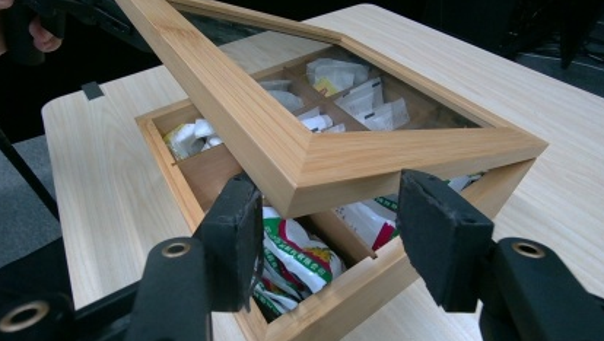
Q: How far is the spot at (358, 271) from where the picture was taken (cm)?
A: 17.2 centimetres
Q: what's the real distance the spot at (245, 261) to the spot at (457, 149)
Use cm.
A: 12.1 centimetres
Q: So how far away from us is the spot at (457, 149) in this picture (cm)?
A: 15.1 centimetres
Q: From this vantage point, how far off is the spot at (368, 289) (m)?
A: 0.177 metres
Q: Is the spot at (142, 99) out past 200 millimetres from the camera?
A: Yes
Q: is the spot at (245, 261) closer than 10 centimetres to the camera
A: Yes
